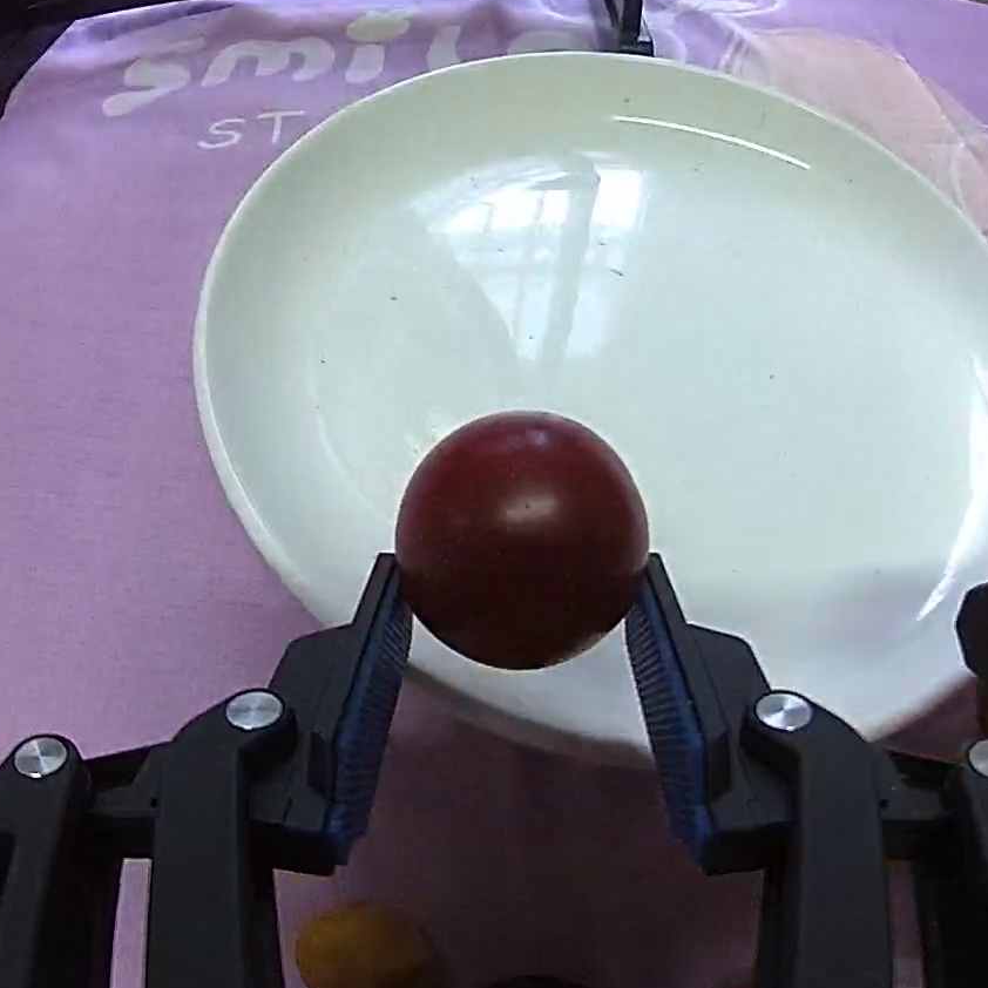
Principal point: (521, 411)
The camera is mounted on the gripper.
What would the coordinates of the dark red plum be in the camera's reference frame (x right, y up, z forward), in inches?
(0.0, -0.8, 3.9)
